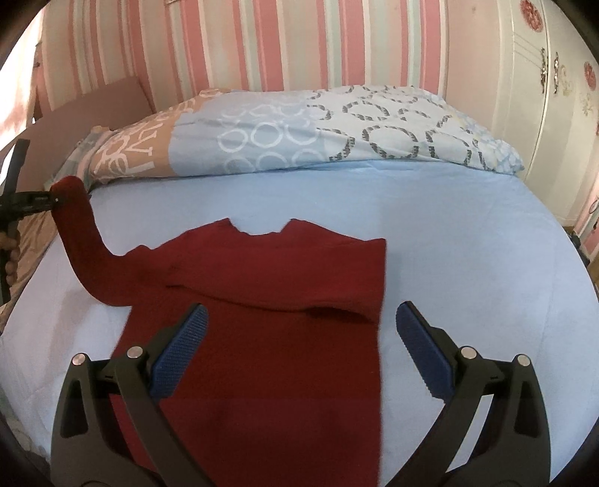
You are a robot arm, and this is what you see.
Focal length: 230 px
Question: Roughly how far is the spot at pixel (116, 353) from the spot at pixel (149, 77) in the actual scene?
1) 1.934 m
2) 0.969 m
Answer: 1) 1.934 m

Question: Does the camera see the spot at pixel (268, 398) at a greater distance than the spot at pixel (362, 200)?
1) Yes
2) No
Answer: 2) No

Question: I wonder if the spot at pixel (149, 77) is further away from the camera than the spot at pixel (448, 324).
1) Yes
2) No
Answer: 1) Yes

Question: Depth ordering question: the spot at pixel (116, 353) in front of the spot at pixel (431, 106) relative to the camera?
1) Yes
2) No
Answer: 1) Yes

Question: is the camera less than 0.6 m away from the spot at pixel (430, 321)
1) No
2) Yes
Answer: 2) Yes

